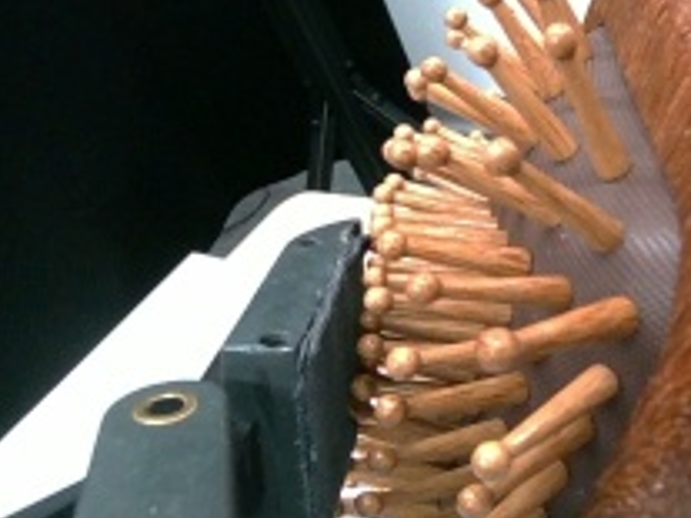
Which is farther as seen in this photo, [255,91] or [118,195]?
[255,91]

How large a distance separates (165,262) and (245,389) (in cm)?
147.4

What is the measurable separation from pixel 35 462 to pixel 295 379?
1.378 ft

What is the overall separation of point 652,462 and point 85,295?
4.687 feet

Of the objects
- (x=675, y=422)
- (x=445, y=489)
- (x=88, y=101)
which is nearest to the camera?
(x=675, y=422)

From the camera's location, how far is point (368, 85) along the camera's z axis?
1.49 metres

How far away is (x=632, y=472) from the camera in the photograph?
0.07m

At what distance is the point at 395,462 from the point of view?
9.2 cm

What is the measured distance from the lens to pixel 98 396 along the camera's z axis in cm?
47.1

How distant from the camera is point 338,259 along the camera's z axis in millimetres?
96

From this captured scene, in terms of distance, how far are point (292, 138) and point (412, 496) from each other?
1570 mm

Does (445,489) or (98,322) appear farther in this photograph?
(98,322)

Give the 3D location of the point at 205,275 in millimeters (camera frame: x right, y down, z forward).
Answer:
(-93, 11, 523)

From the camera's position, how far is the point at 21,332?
133.5cm

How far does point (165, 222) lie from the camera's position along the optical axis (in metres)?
1.50

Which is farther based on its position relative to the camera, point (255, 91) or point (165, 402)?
point (255, 91)

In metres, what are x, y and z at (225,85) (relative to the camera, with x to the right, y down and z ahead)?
(-0.235, -0.352, 1.513)

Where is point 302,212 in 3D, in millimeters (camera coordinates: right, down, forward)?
(-31, -37, 580)

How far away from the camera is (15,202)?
1294mm

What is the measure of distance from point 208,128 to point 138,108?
15.1 cm

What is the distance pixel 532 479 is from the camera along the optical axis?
0.08 metres

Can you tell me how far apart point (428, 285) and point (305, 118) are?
1580 mm

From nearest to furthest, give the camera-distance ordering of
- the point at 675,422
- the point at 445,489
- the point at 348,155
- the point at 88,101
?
the point at 675,422 < the point at 445,489 < the point at 88,101 < the point at 348,155
